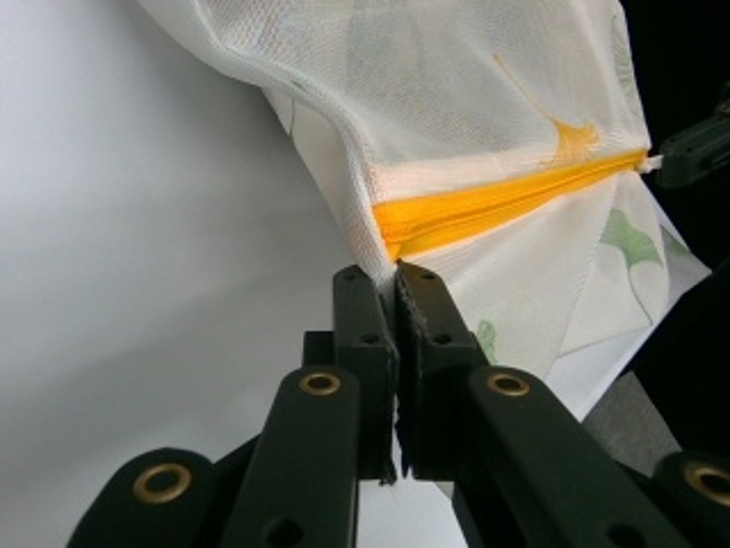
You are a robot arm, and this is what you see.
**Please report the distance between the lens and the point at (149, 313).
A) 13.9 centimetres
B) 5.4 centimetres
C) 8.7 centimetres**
A) 13.9 centimetres

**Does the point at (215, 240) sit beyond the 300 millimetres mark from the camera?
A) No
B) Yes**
A) No

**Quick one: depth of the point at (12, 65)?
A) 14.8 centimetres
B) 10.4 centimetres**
A) 14.8 centimetres

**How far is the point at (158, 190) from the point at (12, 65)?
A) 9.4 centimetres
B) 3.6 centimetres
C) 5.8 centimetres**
C) 5.8 centimetres

